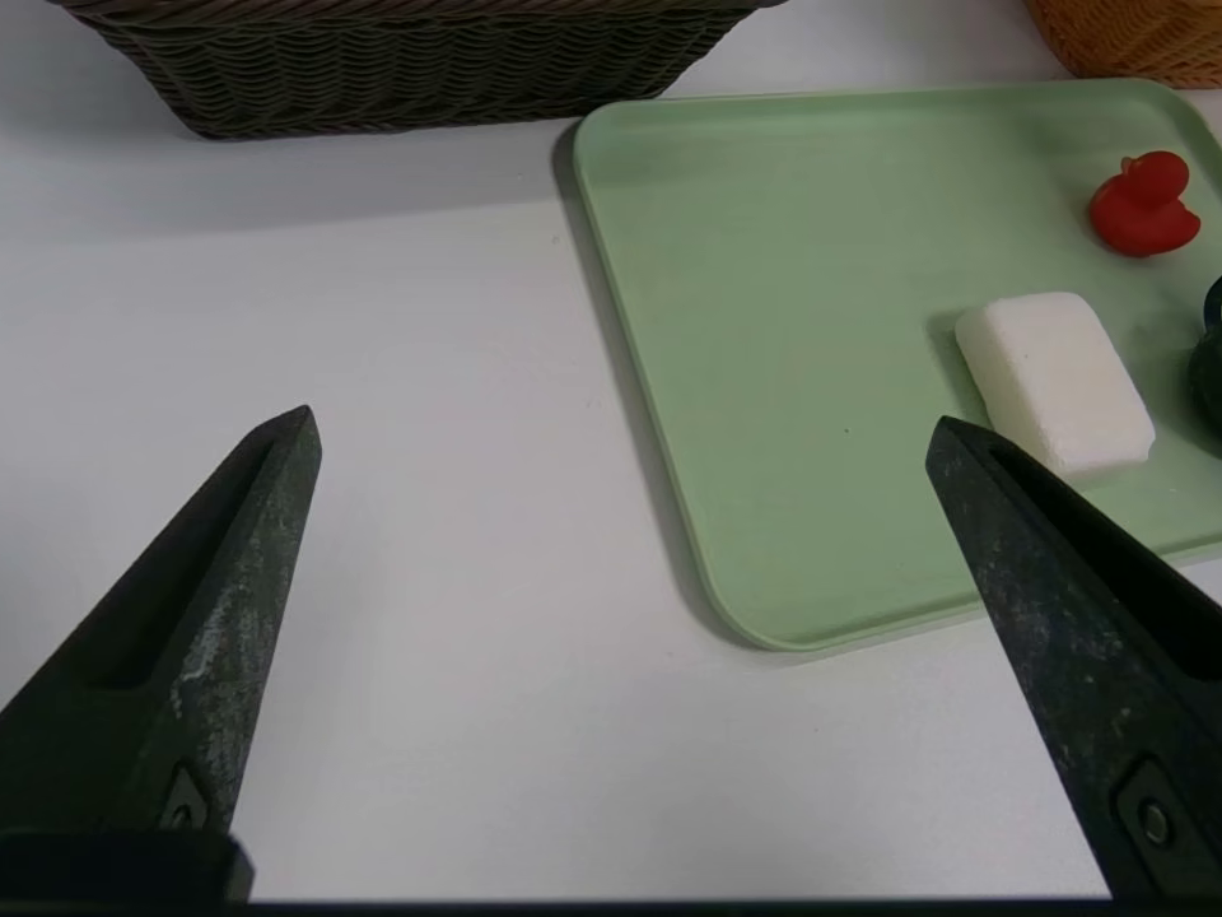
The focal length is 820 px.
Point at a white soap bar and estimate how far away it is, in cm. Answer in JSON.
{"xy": [1064, 405], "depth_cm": 34.4}
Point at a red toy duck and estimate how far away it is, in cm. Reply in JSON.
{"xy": [1144, 220], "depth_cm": 40.8}
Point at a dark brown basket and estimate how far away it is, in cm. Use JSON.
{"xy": [267, 68], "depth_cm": 31.2}
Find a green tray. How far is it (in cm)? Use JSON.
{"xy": [816, 220], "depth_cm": 39.9}
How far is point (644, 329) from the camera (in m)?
0.356
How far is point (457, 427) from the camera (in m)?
0.325
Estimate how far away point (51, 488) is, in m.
0.290
